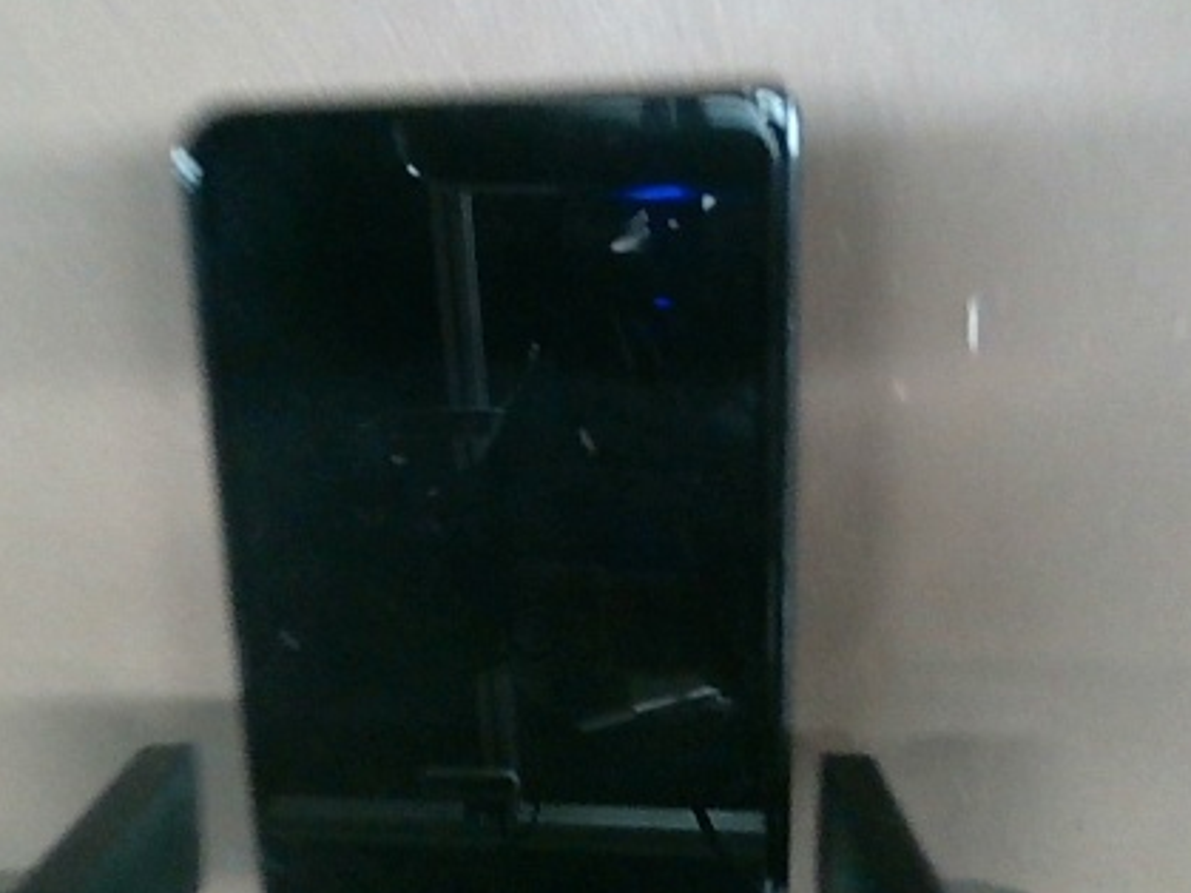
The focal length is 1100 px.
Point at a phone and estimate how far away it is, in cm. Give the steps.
Pixel: (501, 322)
Edge pixels: (231, 574), (785, 574)
Span in pixels = 785 - 231 = 554 px
Actual span ≈ 6.8 cm
Distance = focal length × actual span / span in pixels = 1100 × 6.8 / 554 = 13.5 cm
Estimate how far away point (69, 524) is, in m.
0.152
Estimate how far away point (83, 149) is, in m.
0.139
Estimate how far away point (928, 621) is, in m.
0.146
